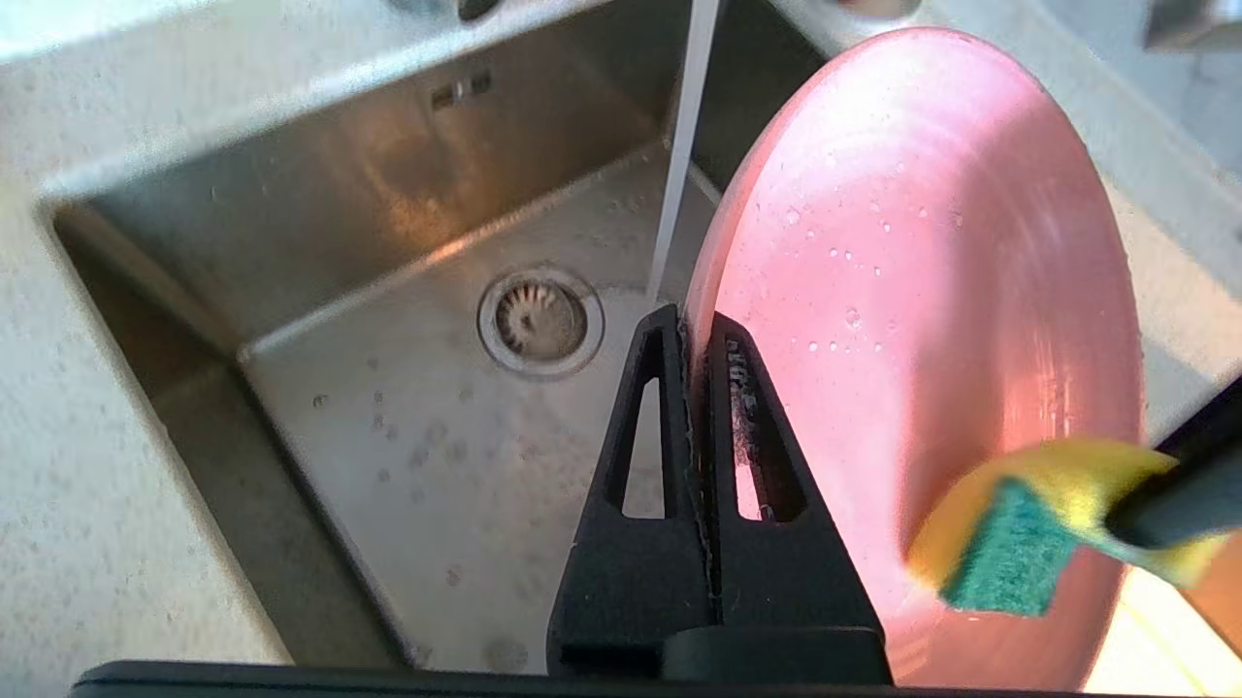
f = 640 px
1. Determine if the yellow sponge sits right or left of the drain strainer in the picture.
right
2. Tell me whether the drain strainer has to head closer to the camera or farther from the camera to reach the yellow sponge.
closer
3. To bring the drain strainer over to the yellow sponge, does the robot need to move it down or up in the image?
down
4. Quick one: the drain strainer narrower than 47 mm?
Nope
